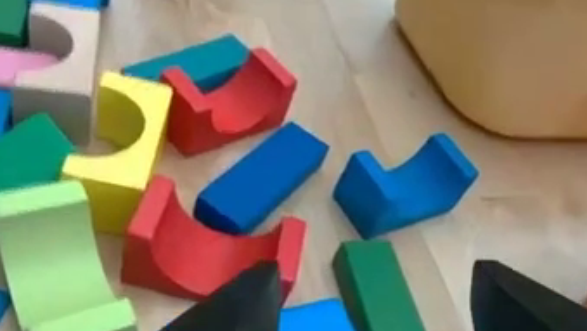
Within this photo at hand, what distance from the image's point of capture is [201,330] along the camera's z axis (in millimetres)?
75

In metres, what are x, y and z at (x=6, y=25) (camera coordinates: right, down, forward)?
(-0.130, -0.064, 0.264)

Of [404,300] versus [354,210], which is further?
[354,210]

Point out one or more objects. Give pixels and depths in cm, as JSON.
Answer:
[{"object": "green bar", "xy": [390, 328], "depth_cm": 20.9}]

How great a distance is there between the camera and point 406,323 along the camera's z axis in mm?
212

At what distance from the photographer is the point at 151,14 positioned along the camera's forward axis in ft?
1.084

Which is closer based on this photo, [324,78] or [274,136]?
[274,136]

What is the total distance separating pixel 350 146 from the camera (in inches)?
11.76

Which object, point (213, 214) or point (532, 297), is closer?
point (532, 297)

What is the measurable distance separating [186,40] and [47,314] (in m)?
0.184

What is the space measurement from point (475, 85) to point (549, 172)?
0.239ft

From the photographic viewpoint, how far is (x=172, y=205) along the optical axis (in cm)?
21.1

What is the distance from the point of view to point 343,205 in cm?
26.2

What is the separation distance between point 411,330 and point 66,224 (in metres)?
0.130

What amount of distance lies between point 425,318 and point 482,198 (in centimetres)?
9.3

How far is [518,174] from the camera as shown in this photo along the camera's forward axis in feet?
1.068

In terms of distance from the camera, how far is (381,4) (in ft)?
1.394

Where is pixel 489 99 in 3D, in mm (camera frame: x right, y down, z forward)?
(114, -38, 321)
